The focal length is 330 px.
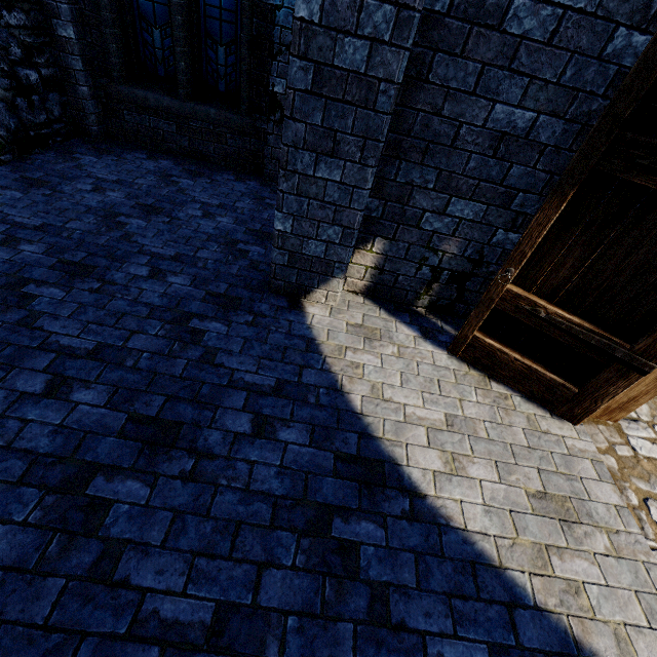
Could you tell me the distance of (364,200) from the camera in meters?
2.89

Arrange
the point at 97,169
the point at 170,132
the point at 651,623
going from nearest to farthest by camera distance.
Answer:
the point at 651,623 → the point at 97,169 → the point at 170,132

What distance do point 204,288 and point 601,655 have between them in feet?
13.1

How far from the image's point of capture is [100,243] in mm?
3658

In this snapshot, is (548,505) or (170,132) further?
(170,132)

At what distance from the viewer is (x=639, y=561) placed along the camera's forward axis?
7.62ft

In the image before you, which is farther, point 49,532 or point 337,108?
point 337,108

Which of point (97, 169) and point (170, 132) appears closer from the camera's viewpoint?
point (97, 169)

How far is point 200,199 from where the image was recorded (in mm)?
4875

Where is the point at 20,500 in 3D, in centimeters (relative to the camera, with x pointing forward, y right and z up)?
(186, -175, -98)

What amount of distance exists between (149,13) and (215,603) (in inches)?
286

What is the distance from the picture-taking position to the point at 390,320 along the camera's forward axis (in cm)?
371

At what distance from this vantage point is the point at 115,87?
5195mm

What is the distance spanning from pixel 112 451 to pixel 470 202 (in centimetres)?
352

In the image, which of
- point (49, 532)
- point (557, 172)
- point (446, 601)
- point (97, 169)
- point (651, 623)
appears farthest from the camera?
point (97, 169)

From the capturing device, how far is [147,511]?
1946 millimetres

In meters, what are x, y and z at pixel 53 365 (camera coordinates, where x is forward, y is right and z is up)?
(2.49, -2.08, -0.28)

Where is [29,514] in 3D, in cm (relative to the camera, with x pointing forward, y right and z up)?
(183, -166, -104)

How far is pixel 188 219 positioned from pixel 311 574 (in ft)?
13.9

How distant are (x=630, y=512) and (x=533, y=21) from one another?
3701 mm

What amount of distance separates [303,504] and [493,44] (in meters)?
3.46

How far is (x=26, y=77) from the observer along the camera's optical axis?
15.1 feet

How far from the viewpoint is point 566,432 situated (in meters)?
3.04
